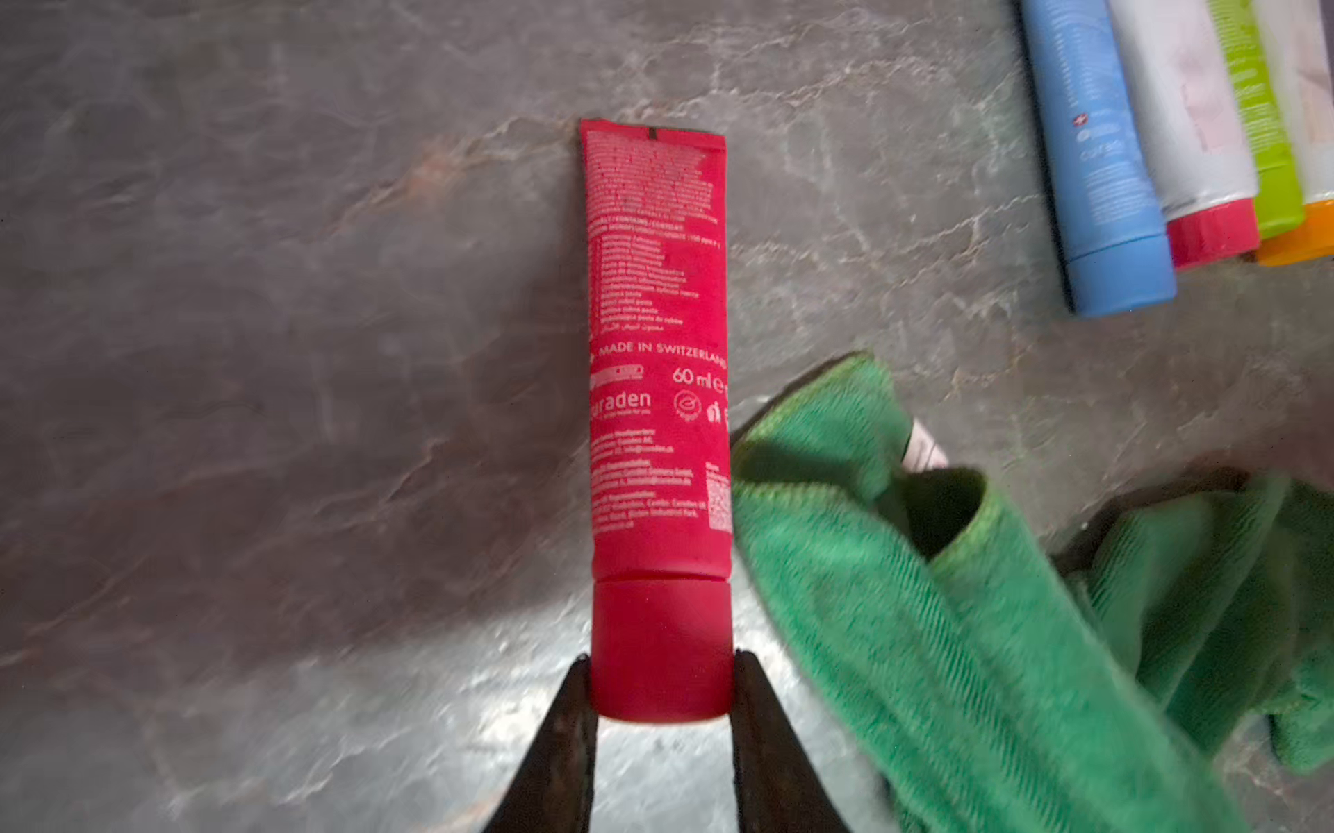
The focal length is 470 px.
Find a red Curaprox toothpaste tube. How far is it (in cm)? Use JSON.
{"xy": [655, 171], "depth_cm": 13.0}
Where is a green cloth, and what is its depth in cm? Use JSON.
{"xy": [975, 669], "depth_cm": 12.6}
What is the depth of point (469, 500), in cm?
13.5
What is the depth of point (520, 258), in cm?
14.0
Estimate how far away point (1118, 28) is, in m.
0.20
